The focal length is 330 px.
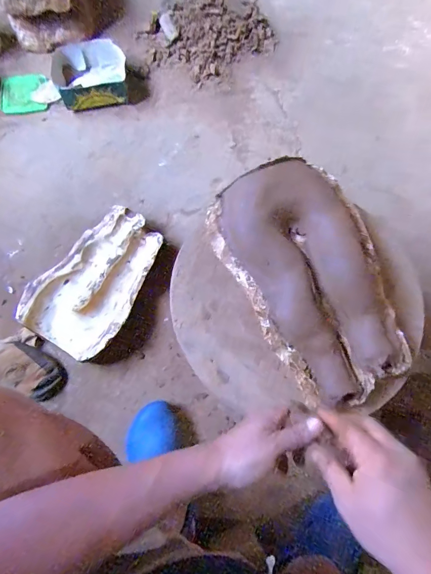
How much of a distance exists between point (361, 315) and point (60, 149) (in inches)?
37.03

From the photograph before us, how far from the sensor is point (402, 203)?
3.458 feet

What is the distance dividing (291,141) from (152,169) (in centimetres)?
41.5

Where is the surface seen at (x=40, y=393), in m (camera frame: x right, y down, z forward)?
(-0.374, 0.229, 0.717)

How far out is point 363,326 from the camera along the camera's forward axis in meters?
0.49

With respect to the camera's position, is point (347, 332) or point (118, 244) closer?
point (347, 332)

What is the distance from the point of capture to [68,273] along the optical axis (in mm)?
784

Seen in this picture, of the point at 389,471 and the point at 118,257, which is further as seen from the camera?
the point at 118,257

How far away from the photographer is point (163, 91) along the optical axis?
3.303ft

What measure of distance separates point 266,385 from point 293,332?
0.09 meters

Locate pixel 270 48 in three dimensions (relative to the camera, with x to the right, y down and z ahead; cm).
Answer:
(17.2, -74.9, 105.2)

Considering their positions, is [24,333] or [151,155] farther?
[151,155]

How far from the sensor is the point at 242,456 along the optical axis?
350 mm

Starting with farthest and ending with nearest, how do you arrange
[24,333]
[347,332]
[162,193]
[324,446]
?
[162,193] → [24,333] → [347,332] → [324,446]

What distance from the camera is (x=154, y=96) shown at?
1.01 m

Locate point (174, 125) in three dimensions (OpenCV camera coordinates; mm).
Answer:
(-124, -487, 1006)

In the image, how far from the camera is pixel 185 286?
0.54 meters

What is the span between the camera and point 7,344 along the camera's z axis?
28.49 inches

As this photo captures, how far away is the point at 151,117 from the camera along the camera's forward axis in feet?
3.28

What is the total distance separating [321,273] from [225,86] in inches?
31.82

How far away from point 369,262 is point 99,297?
22.62 inches

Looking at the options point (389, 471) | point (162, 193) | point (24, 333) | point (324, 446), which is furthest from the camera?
point (162, 193)

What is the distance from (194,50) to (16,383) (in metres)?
1.03
